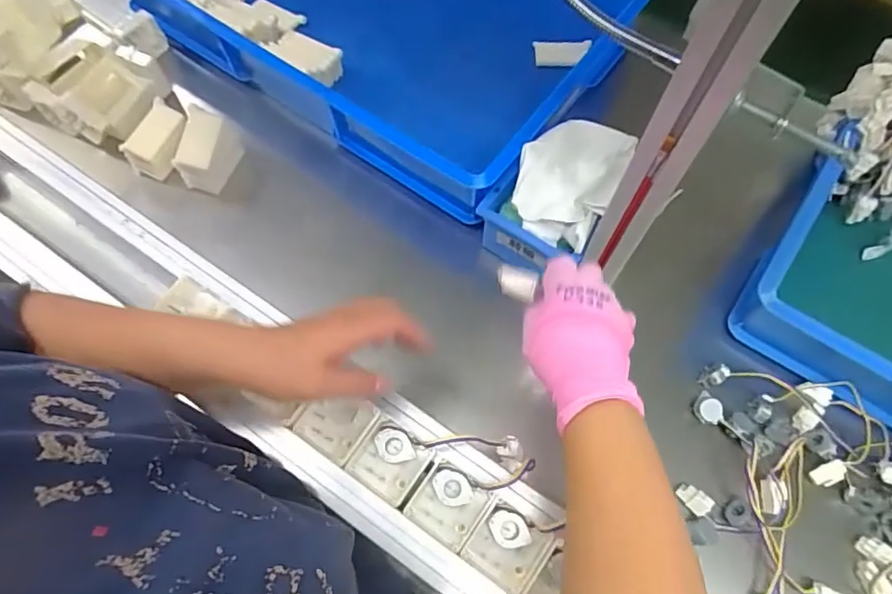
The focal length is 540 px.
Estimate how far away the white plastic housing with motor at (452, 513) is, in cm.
40.9
